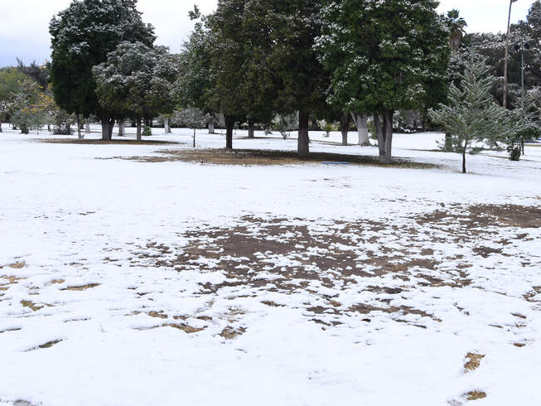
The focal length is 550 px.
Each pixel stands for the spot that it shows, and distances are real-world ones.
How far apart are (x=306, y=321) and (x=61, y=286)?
3.00 meters

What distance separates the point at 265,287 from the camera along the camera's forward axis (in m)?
6.62

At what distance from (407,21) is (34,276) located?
75.4ft

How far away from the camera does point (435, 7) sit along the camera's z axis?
27.0 m

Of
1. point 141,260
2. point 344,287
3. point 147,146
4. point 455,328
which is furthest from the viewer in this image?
point 147,146

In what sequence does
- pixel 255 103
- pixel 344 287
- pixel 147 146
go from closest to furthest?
pixel 344 287, pixel 255 103, pixel 147 146

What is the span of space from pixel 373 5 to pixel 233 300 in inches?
869

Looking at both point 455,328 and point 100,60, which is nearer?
point 455,328

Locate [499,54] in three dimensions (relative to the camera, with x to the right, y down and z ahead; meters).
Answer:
(26.49, -17.23, 61.48)

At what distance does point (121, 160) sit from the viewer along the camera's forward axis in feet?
89.9

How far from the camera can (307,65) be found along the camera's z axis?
27597 mm

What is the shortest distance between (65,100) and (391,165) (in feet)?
91.5

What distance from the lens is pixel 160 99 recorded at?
38.2m

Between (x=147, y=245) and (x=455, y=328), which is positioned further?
(x=147, y=245)

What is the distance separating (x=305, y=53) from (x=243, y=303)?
22.9 metres

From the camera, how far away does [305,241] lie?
9.43 m

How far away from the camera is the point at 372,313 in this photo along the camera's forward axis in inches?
224

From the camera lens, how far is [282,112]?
28.7 meters

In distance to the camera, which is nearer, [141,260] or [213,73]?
[141,260]

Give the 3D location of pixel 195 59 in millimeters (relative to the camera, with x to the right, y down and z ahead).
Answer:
(-4101, -8095, 31680)

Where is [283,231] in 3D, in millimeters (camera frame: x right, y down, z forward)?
(271, 537, 10331)

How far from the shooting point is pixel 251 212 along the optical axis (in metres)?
12.5

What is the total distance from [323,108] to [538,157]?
2474cm
